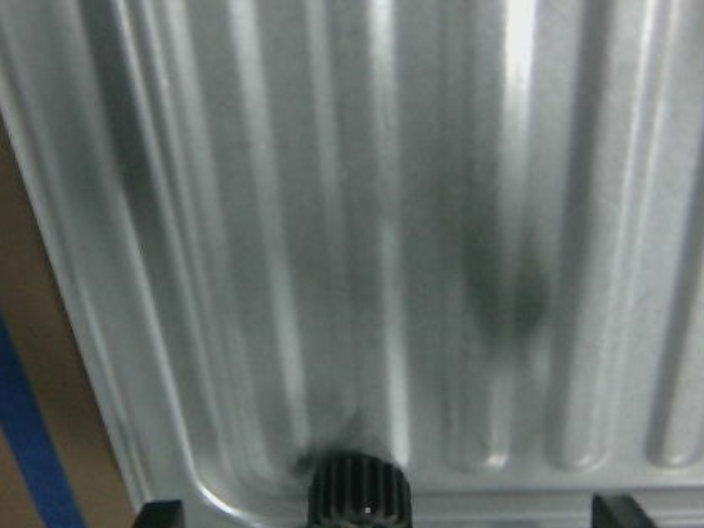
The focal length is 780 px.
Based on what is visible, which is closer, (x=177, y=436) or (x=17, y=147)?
(x=17, y=147)

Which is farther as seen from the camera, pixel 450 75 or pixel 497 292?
pixel 497 292

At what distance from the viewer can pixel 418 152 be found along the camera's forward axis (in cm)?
12.7

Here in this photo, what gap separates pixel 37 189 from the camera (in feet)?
0.428

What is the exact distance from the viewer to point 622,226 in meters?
0.134

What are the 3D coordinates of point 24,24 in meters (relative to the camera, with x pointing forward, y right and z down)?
(0.114, -0.048, -0.035)

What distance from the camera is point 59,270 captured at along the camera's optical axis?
14.0 centimetres

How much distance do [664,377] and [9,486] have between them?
142mm

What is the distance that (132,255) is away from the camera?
0.138 m

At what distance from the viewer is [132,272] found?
0.140 meters

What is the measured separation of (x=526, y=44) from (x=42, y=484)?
0.140 meters

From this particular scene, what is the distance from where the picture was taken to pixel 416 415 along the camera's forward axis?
159 millimetres

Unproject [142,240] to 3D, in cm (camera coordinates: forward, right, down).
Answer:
(13.7, -3.7, -0.4)

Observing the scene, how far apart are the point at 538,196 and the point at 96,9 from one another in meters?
0.075

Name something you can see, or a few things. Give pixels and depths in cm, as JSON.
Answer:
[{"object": "metal tray", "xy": [458, 176], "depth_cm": 12.9}]

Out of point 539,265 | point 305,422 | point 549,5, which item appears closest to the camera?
point 549,5

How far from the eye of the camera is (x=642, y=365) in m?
0.150

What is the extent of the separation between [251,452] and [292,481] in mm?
12
